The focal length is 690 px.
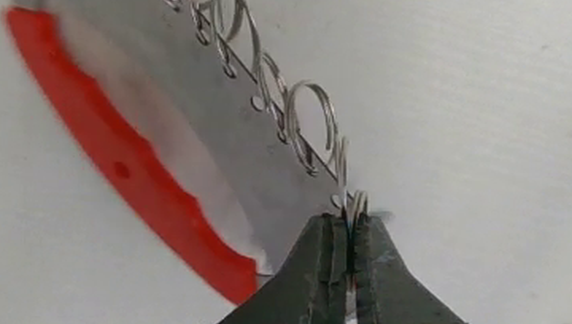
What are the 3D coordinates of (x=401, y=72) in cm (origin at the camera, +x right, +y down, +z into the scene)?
(3.8, -2.9, 22.2)

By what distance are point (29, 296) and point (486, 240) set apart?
0.172 m

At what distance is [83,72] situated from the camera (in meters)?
0.224

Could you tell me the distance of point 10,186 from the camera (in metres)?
0.247

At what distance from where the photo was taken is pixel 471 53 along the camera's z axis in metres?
0.218

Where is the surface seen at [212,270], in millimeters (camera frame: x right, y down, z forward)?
(-25, 38, 247)

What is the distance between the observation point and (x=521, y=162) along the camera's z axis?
235 millimetres

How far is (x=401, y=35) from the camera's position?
8.53 inches

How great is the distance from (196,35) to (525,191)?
0.420ft

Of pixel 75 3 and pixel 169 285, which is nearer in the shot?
pixel 75 3

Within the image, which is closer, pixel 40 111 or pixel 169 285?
pixel 40 111

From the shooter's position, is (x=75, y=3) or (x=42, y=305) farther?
(x=42, y=305)

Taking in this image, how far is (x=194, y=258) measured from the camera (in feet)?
0.807

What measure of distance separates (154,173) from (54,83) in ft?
0.137

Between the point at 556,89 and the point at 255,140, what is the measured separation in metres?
0.105

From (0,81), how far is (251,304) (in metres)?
0.165

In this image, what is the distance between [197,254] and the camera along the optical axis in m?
0.245

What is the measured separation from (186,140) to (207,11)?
46mm

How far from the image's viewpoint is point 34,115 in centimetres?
23.4

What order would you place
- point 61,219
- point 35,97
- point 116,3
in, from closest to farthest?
point 116,3 → point 35,97 → point 61,219

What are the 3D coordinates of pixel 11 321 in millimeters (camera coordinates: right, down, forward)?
(-103, 60, 274)

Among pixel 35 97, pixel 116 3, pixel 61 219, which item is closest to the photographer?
pixel 116 3

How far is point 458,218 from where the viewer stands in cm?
24.6
